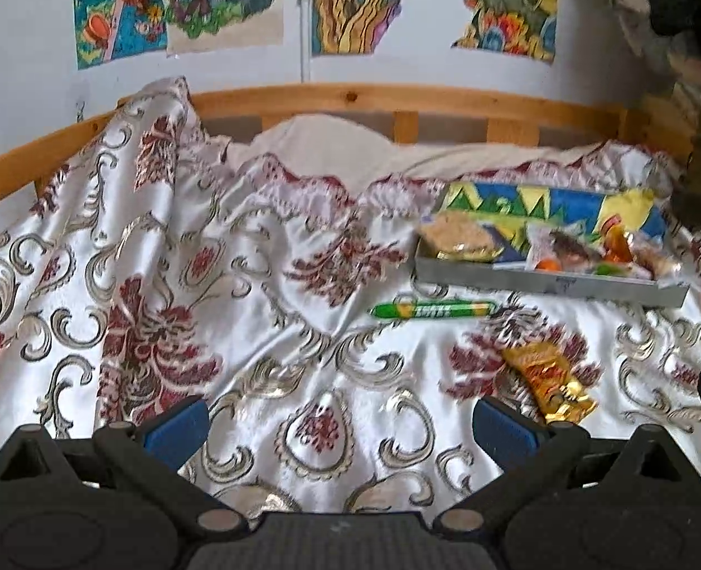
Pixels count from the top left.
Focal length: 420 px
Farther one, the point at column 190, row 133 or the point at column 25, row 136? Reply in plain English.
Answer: Ranking the point at column 190, row 133 and the point at column 25, row 136 by depth, the farther comes out as the point at column 25, row 136.
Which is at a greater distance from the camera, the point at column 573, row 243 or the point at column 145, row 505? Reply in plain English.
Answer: Checking the point at column 573, row 243 against the point at column 145, row 505, the farther from the camera turns out to be the point at column 573, row 243.
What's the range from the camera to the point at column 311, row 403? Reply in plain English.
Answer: From the lens, the point at column 311, row 403 is about 12.1 in away.
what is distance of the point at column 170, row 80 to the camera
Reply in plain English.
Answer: The point at column 170, row 80 lies at roughly 26.0 in from the camera.
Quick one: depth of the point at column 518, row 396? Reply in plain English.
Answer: From the viewpoint of this photo, the point at column 518, row 396 is 13.1 in away.
